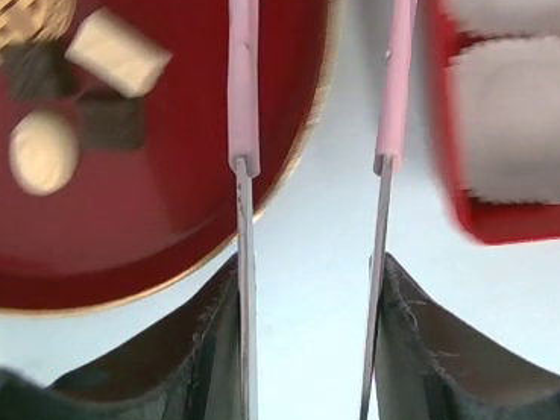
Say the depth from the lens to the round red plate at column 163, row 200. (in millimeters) 290 millimeters
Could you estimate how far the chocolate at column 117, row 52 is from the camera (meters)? 0.252 meters
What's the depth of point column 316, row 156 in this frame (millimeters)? 277 millimeters
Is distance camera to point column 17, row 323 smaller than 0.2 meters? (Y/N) N
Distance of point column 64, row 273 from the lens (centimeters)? 31.1 centimeters
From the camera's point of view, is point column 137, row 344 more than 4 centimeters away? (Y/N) Y
